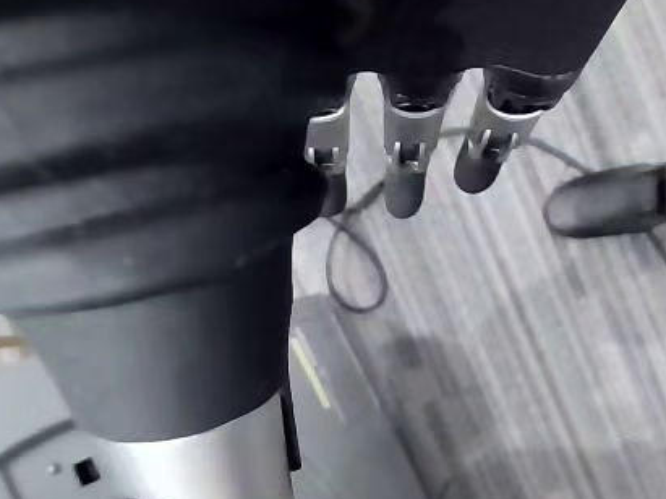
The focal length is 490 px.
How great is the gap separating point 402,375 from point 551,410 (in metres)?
0.18

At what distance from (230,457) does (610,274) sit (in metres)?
0.58

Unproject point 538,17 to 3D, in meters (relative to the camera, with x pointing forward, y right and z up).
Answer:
(0.087, 0.033, 0.037)

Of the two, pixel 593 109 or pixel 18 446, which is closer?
pixel 18 446

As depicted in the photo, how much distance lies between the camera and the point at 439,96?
0.13 meters

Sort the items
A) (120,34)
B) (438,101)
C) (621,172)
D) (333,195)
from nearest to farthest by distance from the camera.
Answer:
1. (120,34)
2. (438,101)
3. (333,195)
4. (621,172)

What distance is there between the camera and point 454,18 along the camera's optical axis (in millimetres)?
84

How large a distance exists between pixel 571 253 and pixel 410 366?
0.774 feet

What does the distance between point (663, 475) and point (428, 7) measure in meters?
0.63

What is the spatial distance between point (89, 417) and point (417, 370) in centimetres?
60.9

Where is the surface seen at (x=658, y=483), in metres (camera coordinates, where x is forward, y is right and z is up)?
(0.524, 0.364, -0.261)

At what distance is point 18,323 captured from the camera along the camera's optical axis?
0.196ft

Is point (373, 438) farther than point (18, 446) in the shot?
Yes

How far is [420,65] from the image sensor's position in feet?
0.31

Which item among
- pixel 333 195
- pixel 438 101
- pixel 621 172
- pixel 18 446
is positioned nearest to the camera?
pixel 438 101

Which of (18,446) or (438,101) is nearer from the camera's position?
(438,101)

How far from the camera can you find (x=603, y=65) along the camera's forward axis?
0.55 metres

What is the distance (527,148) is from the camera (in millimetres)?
584

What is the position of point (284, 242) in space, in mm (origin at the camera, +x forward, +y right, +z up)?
(68, -7, 1)

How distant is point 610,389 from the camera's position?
0.55 meters

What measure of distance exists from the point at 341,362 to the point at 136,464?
57.8 centimetres

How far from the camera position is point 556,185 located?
571 mm

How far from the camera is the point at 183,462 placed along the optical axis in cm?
6.2
